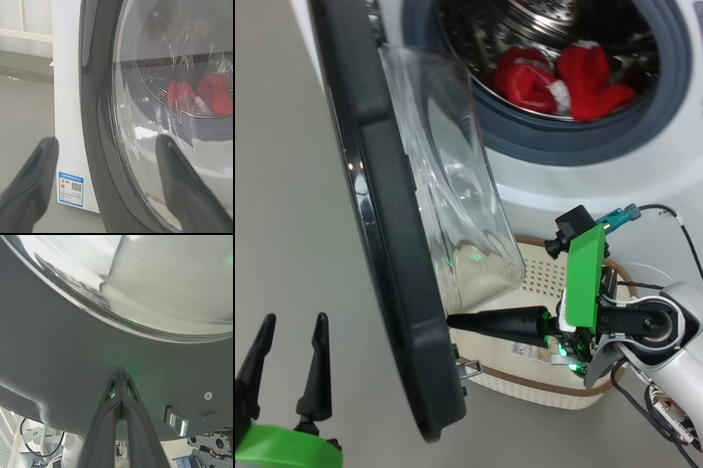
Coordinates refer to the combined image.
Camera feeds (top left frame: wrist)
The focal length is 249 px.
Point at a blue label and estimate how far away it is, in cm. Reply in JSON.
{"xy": [71, 188], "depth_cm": 66.0}
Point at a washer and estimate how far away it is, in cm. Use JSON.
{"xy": [67, 52], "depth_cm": 47.6}
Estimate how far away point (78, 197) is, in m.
0.670
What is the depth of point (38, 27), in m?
1.325
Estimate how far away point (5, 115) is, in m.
1.122
